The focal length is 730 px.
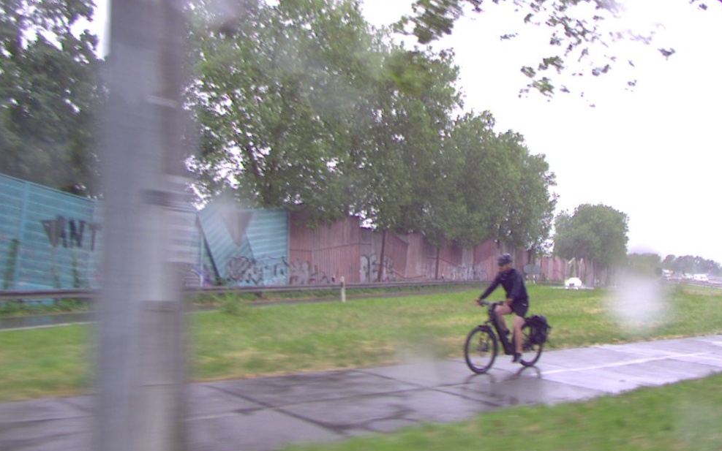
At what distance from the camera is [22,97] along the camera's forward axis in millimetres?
28508

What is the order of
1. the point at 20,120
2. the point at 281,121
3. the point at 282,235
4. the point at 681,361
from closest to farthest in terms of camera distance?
the point at 681,361
the point at 20,120
the point at 281,121
the point at 282,235

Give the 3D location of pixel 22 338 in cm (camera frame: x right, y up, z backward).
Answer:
(-676, -220, -1496)

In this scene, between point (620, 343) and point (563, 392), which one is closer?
point (563, 392)

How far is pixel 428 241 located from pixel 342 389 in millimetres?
52872

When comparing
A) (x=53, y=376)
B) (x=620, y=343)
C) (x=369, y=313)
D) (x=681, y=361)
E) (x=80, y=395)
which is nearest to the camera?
(x=80, y=395)

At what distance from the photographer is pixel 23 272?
2629cm

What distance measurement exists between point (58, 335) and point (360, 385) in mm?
9269

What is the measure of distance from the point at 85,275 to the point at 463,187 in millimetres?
41909

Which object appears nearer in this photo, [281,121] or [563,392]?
[563,392]

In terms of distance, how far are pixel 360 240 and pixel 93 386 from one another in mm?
40825

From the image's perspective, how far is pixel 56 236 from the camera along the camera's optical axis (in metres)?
26.4

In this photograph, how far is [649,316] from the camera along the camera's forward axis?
23.8 metres

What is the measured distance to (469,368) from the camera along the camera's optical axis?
11089mm

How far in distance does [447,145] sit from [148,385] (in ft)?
168

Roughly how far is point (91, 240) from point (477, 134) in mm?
42506

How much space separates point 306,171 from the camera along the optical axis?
40077mm

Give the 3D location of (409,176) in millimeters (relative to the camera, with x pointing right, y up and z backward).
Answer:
(3422, 3247, -50772)

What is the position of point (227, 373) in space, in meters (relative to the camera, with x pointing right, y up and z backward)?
(-1.86, -1.99, -10.17)

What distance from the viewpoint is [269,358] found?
11264 millimetres

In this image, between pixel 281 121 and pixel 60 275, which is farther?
pixel 281 121

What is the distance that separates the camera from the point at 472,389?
932cm

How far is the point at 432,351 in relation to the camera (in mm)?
12921
